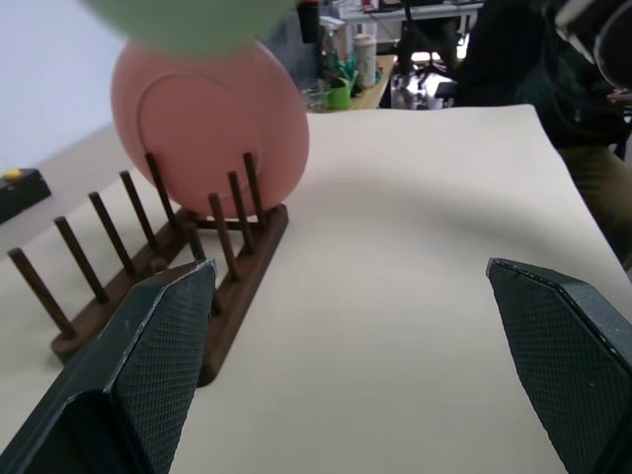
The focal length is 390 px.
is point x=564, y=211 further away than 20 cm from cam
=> Yep.
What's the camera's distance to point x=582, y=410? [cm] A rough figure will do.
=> 7 cm.
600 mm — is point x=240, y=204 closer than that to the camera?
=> Yep.
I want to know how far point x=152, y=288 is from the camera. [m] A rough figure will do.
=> 0.08 m.
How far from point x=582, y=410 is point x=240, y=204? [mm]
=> 312 mm.
